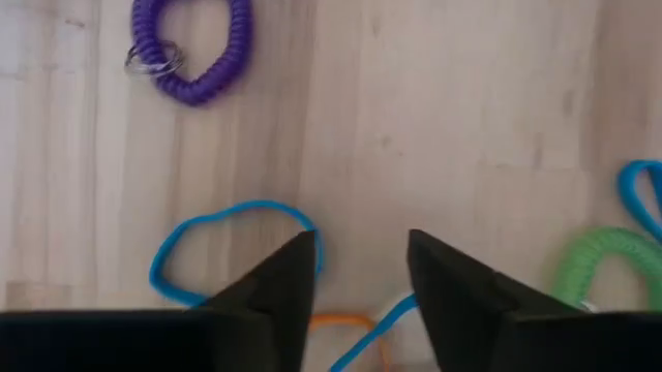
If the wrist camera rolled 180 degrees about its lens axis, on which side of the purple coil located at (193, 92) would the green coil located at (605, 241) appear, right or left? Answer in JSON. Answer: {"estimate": "left"}
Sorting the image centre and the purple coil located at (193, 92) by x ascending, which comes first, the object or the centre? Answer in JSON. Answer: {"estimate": "the object"}
